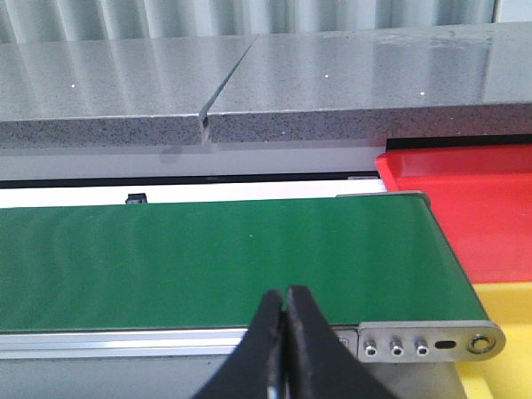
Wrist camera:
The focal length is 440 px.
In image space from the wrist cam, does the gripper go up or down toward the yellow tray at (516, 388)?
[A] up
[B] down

B

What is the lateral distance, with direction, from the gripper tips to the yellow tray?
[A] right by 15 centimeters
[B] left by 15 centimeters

A

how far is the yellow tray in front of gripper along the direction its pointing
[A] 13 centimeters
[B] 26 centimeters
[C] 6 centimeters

A

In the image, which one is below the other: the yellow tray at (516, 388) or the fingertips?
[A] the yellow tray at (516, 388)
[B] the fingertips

A

